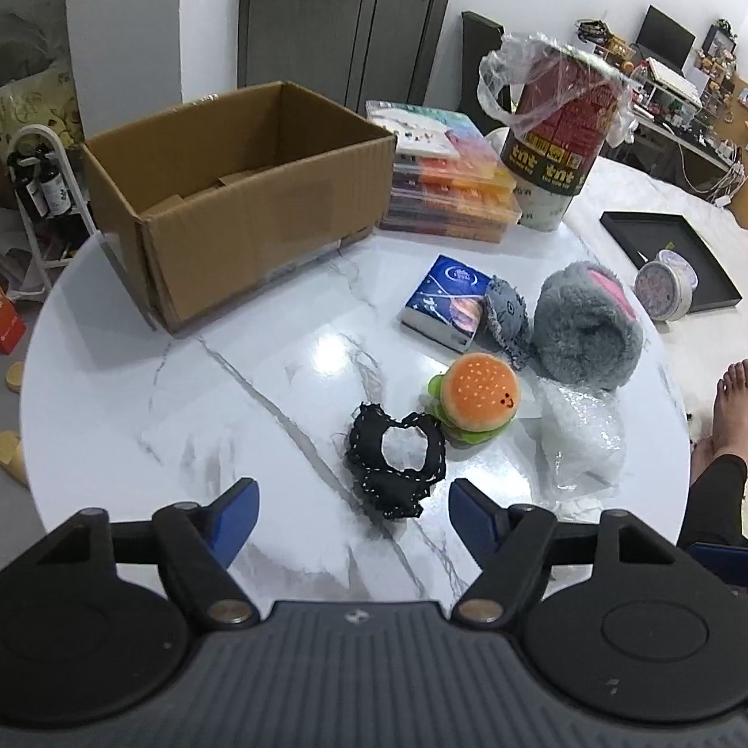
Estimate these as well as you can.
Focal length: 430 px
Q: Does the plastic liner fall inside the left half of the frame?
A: no
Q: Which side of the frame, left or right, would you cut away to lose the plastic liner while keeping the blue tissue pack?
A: right
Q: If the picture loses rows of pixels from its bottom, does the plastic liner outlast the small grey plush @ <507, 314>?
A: yes
